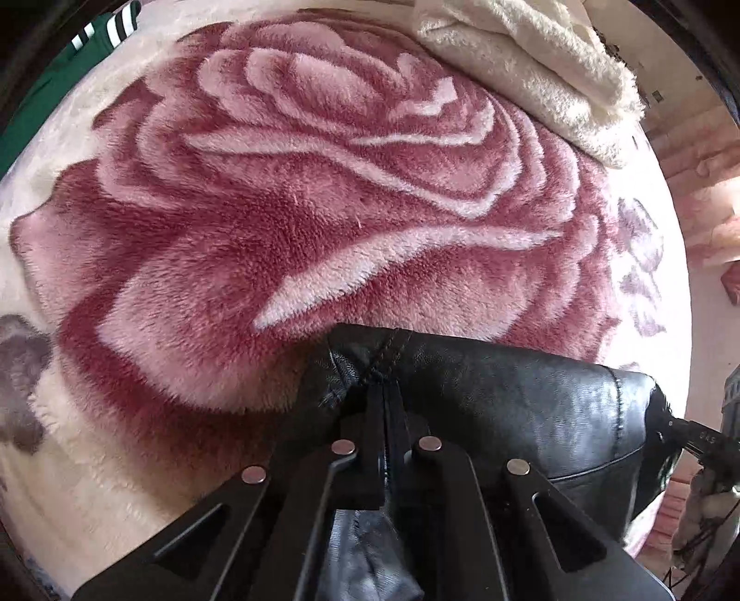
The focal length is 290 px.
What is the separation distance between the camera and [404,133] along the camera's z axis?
155 millimetres

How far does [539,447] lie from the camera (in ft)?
0.417

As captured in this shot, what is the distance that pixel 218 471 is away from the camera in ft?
0.342

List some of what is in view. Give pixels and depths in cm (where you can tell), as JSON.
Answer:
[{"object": "rose-patterned fleece blanket", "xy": [323, 194], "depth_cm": 13.5}, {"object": "folded cream fleece garment", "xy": [531, 64]}, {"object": "black leather jacket", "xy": [517, 397], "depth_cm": 12.4}]

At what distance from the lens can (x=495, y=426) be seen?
11.9cm

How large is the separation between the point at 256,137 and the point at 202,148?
1.27 inches

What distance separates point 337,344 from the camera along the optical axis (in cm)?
11.5

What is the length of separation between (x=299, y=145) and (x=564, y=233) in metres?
0.198

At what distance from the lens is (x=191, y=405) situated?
4.19 inches

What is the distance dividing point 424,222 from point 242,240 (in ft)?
0.312

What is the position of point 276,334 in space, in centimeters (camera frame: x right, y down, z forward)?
(-4.3, 1.0, 12.2)

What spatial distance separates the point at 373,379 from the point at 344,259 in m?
0.059

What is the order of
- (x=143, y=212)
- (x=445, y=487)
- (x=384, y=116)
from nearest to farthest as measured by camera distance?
(x=445, y=487), (x=143, y=212), (x=384, y=116)

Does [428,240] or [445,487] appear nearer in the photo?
[445,487]

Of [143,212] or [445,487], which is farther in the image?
[143,212]

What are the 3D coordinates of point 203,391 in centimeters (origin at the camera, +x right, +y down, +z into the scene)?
(-7.7, 3.6, 10.9)

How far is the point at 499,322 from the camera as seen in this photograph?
0.497 feet

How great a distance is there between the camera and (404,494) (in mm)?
69
